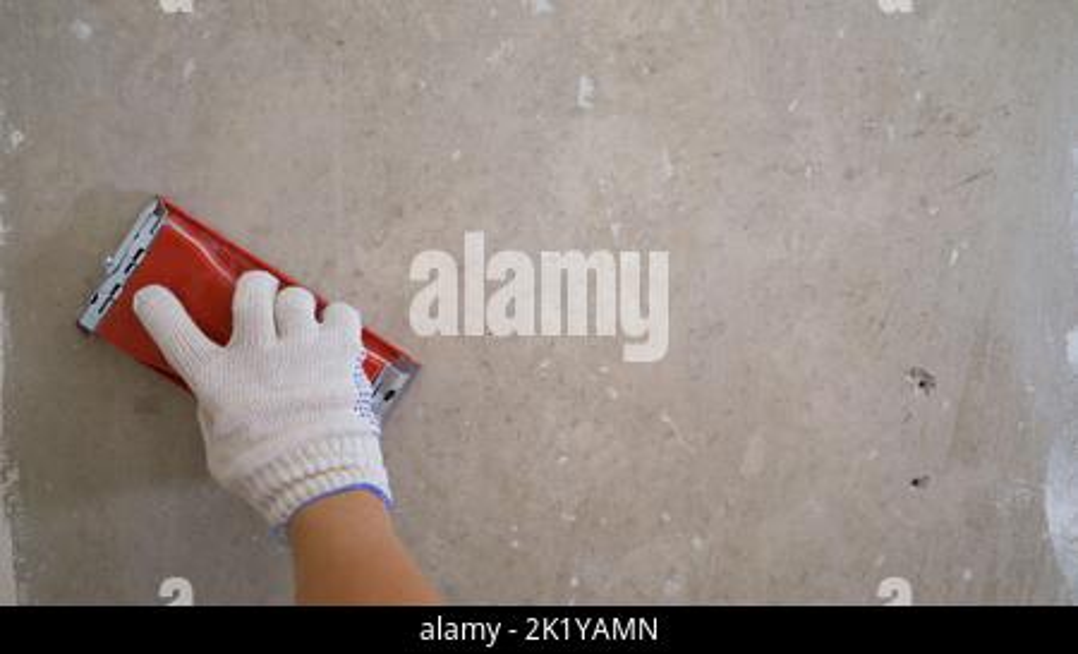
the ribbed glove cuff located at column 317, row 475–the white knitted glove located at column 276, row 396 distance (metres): 0.058
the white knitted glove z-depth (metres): 0.820
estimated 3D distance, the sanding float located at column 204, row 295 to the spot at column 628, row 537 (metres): 0.338
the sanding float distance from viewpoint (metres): 0.857
